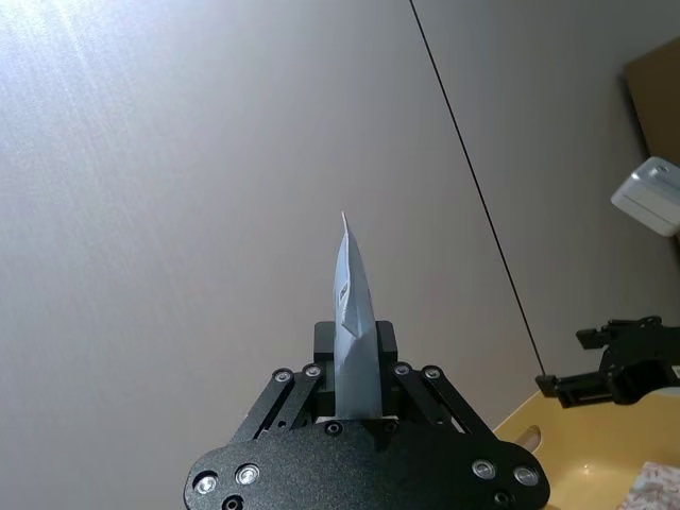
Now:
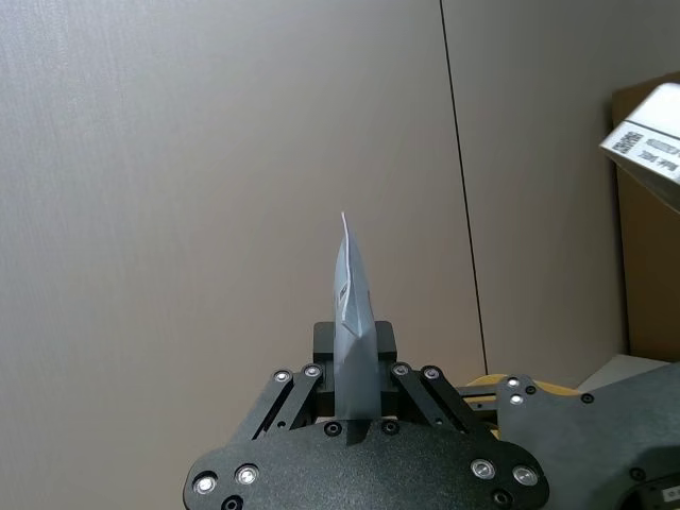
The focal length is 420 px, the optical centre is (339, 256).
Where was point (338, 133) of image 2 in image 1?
[349, 190]
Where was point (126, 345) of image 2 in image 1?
[198, 432]
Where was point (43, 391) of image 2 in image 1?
[136, 488]
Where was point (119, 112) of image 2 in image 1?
[153, 229]
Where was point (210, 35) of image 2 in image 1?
[217, 138]
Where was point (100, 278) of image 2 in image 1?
[164, 378]
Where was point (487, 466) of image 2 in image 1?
on the gripper
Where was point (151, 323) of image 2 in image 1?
[215, 408]
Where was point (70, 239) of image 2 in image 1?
[134, 351]
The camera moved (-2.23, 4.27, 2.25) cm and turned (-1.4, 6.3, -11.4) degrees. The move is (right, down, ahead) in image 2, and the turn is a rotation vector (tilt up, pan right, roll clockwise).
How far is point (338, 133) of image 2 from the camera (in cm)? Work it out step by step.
Match in image 1: (349, 190)
Lens distortion: small
With the camera's turn undone = (349, 190) rotated by (1.4, -6.3, 11.4) degrees = (317, 178)
Parallax in y = 178 - 133 = 45 px
Pixels from centre = 178 - 256 = -78 px
Depth = (focal length * move down - pixels from centre * move ahead) / parallax = (420 * 4.27 - (-78) * 2.25) / 45 = (1793.4 - (-175.5)) / 45 = 1968.9 / 45 = 43.8 cm
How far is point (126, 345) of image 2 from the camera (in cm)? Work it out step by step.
Match in image 1: (198, 432)
Lens distortion: small
With the camera's turn undone = (198, 432) rotated by (1.4, -6.3, 11.4) degrees = (113, 391)
Parallax in y = 391 - 345 = 46 px
Pixels from centre = 391 - 256 = 135 px
Depth = (focal length * move down - pixels from centre * move ahead) / parallax = (420 * 4.27 - 135 * 2.25) / 46 = (1793.4 - 303.75) / 46 = 1489.65 / 46 = 32.4 cm
